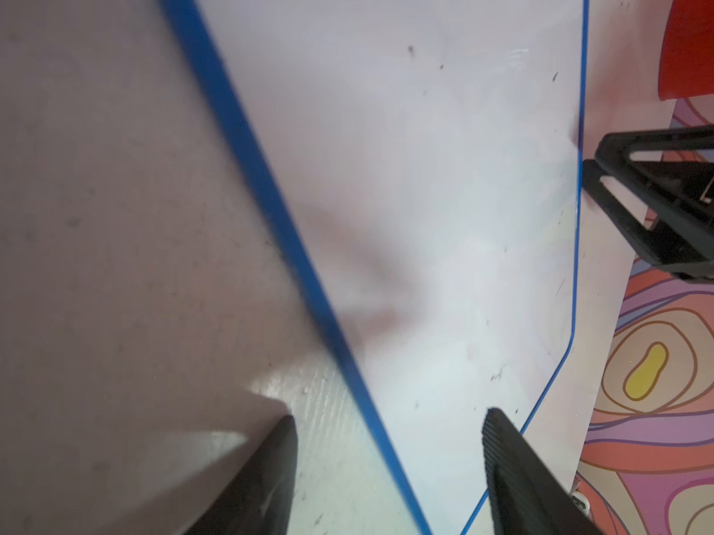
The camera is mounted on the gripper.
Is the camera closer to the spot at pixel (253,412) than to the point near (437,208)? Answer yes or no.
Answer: yes
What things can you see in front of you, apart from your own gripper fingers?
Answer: White surface, blue line, black pronged object, red object, colourful swirly pattern
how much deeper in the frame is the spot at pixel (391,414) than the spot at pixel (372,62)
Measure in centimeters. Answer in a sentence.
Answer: The spot at pixel (391,414) is 5 cm farther back.
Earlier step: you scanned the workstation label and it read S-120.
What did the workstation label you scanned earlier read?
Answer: S-120
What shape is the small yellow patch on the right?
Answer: Elongated, rounded oval
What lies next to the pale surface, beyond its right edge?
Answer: A colourful swirly pattern
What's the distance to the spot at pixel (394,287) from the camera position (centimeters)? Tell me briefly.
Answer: 11 cm.
